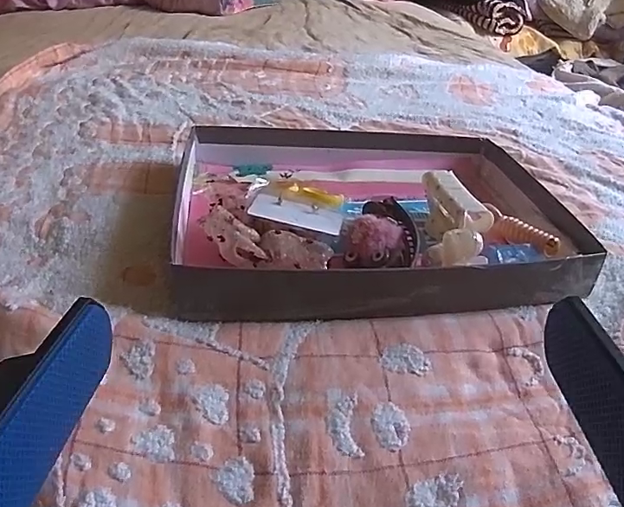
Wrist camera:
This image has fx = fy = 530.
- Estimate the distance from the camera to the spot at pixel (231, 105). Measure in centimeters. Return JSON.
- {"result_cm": 63.8}
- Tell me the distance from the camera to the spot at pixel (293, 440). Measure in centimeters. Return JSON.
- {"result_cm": 25.5}
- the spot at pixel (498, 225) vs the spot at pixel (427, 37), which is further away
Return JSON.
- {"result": "spot at pixel (427, 37)"}
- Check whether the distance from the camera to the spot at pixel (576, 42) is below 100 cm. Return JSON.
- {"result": false}
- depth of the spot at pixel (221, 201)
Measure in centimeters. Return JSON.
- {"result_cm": 37.9}
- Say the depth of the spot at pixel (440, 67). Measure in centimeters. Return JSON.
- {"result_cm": 90.1}
